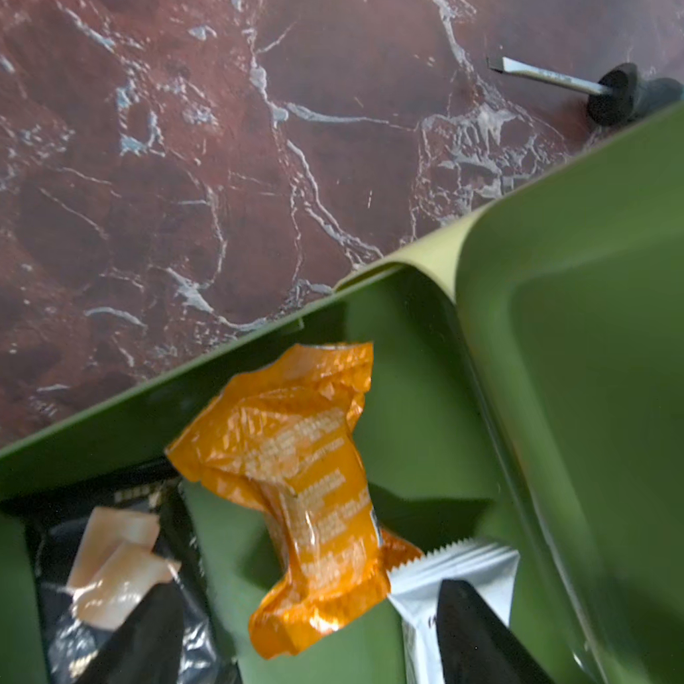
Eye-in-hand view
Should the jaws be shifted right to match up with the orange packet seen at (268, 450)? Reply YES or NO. NO
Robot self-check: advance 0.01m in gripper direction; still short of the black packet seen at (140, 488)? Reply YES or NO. YES
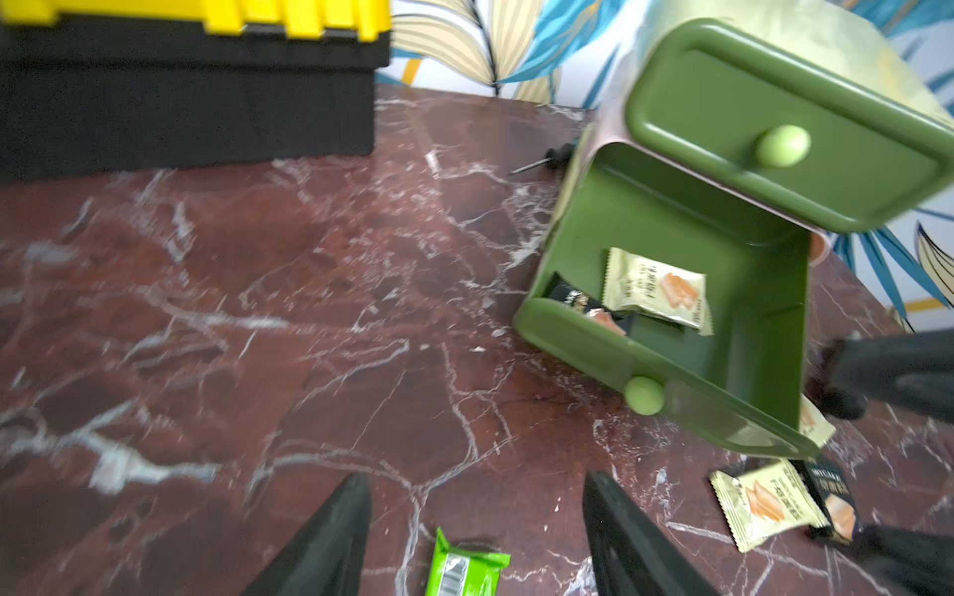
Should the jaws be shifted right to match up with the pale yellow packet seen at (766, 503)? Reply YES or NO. YES
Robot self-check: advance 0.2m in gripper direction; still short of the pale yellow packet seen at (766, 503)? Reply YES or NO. NO
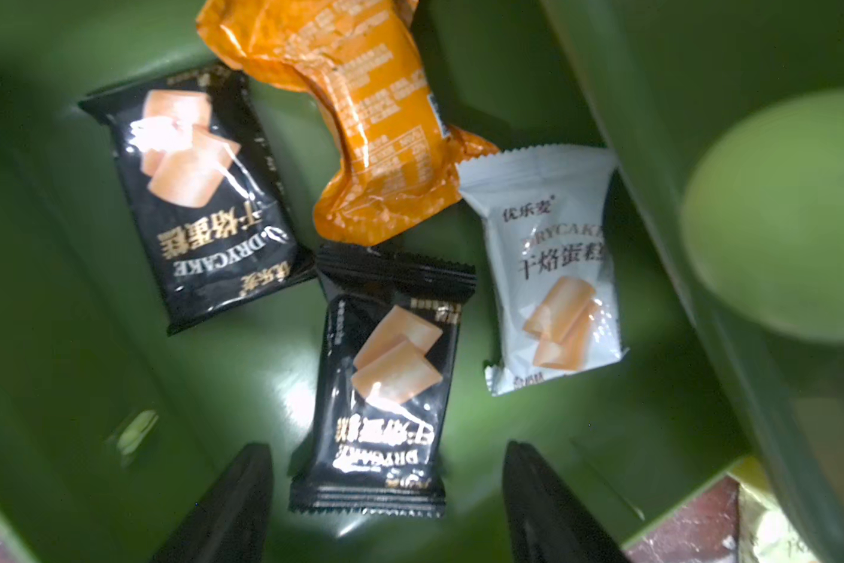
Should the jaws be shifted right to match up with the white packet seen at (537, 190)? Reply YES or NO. YES
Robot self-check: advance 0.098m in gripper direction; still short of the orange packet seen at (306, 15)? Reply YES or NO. NO
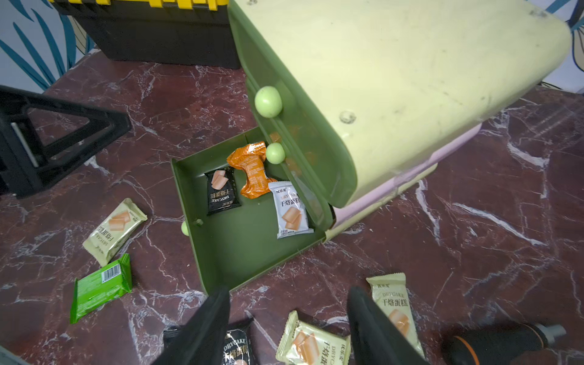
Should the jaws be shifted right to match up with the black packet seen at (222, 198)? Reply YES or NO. NO
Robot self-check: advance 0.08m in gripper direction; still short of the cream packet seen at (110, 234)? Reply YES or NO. YES
